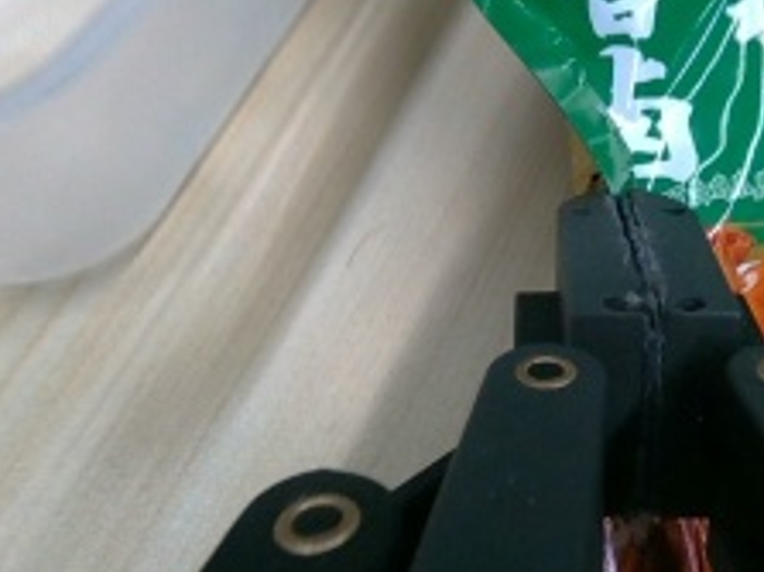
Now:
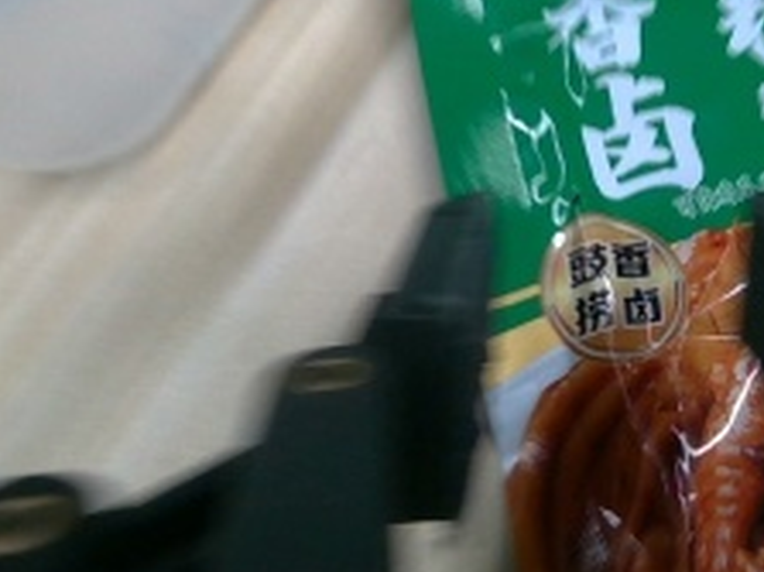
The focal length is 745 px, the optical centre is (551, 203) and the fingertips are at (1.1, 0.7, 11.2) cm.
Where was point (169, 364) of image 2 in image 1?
[173, 493]
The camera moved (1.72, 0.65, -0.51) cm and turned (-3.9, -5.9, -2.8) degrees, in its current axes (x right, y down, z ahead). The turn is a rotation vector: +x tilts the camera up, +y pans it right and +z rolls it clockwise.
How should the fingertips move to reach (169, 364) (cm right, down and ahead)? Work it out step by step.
Same point in image 1: (173, 493)
Lens distortion: small
Corrected for the turn = (173, 493) rotated by (3.9, 5.9, 2.8) degrees = (261, 409)
Parallax in x = 261 − 169 = 92 px
Pixels from centre = 261 − 551 = -290 px
Depth = (focal length × move right − pixels from centre × move ahead) / parallax = (745 × 1.72 − (-290) × (-0.51)) / 92 = (1281.4 − 147.9) / 92 = 1133.5 / 92 = 12.3 cm
Right of the camera = (x − centre x) × depth / focal length = (169 − 551) × 12.3 / 745 = -6.3 cm
Down from the camera = (y − centre y) × depth / focal length = (364 − 203) × 12.3 / 745 = 2.7 cm
Offset = (right, down, depth) − fingertips = (-6.3, 2.7, 12.3) − (1.1, 0.7, 11.2) = (-7.4, 2.0, 1.1) cm
Between the fingers? no
